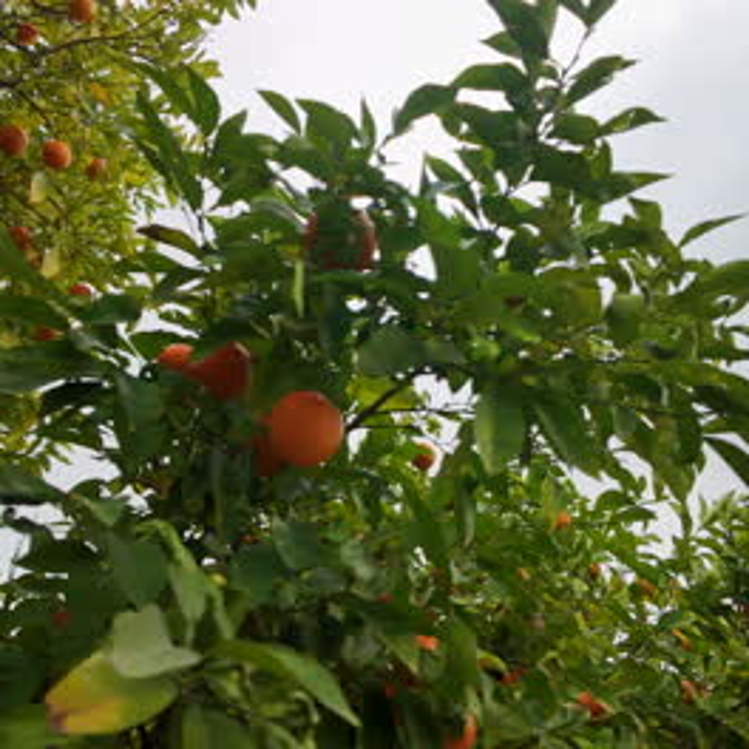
- I need the depth offset of the point at (x=529, y=55) relative to the point at (x=375, y=622), please.
- 192 millimeters
- Report the depth value at the ripe orange @ (x=304, y=429).
- 1044 millimeters
- Tell me the distance from the camera to the point at (x=529, y=384).
- 1057 millimeters
